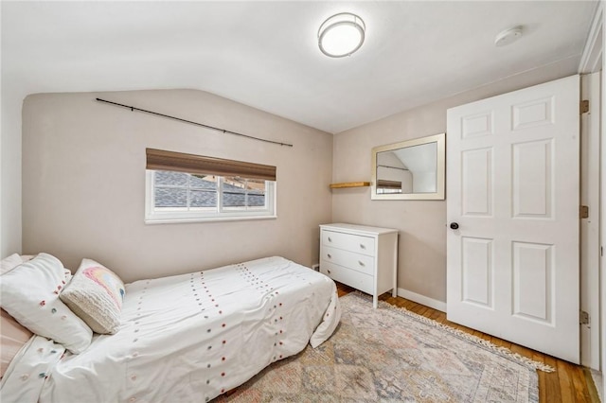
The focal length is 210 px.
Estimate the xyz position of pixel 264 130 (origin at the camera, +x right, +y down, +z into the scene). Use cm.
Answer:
(-47, -88, 259)

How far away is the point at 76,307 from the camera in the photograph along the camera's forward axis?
107 centimetres

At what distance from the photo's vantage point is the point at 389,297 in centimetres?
254

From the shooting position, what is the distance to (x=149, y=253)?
6.14ft

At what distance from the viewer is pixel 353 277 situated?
2.49m

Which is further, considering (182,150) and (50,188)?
(182,150)

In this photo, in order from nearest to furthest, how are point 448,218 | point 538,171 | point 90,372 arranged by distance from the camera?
point 90,372
point 538,171
point 448,218

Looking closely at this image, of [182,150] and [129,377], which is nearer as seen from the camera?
[129,377]

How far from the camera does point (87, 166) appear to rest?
162 centimetres

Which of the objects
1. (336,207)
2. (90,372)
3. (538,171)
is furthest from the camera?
(336,207)

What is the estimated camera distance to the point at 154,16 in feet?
3.55

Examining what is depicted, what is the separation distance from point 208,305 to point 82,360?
598mm

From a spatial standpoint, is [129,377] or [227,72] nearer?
[129,377]

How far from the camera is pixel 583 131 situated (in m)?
1.48

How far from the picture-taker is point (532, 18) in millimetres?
1271

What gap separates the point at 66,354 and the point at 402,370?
6.21 feet

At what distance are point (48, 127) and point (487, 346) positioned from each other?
367cm

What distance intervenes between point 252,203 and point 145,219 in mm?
1079

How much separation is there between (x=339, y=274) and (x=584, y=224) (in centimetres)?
207

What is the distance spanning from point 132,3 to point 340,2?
1015 mm

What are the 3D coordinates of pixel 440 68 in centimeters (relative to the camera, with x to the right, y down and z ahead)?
(114, -110, 175)

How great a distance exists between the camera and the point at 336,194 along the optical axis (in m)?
3.33

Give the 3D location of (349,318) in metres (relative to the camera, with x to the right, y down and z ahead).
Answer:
(0.46, 1.15, 2.08)
